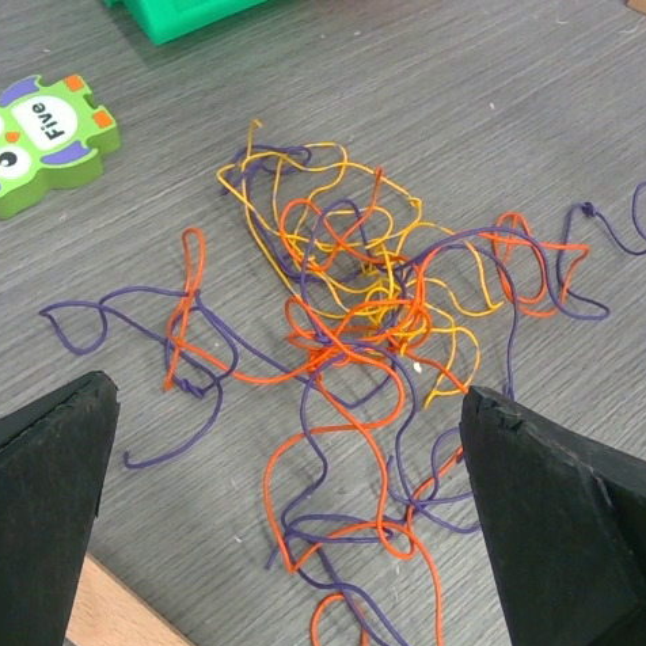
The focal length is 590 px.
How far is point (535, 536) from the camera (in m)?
0.103
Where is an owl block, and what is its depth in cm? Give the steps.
Position in the image: (30, 143)
Edge pixels: (7, 90), (59, 187)
Size in pixels = sqrt((59 - 7)^2 + (187 - 90)^2) = 110 px
True size ≈ 5.2 cm
Depth = focal length * true size / size in pixels = 590 * 5.2 / 110 = 27.9 cm
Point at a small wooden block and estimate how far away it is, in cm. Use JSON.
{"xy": [114, 623], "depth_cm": 21.4}
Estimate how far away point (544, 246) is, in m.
0.318
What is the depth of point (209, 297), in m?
0.278
